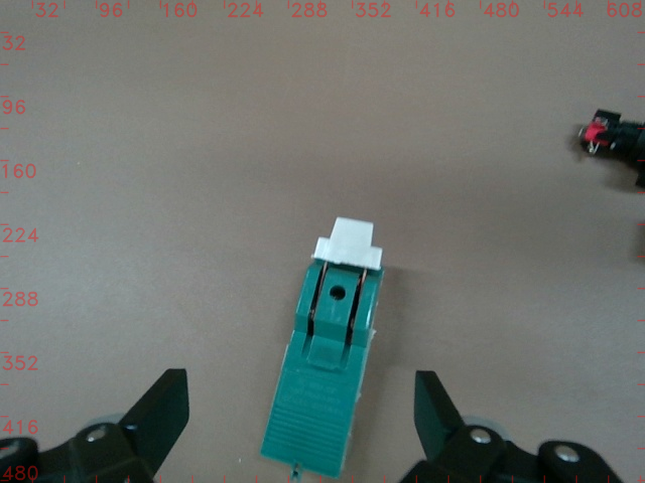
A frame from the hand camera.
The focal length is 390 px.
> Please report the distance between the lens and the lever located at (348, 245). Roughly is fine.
220 mm
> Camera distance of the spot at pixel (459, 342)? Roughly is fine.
242 mm
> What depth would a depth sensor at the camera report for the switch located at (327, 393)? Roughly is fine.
207 mm
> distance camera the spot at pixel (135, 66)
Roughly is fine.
354 mm
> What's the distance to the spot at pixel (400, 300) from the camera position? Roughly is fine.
254 mm
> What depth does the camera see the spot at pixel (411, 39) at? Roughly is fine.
346 mm
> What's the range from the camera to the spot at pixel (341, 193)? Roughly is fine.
288 mm
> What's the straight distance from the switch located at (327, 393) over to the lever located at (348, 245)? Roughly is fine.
81 mm
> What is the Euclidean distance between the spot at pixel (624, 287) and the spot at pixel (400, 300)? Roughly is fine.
144 mm
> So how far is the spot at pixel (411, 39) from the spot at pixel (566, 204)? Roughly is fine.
195 mm
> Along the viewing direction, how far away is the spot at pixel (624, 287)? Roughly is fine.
249 mm
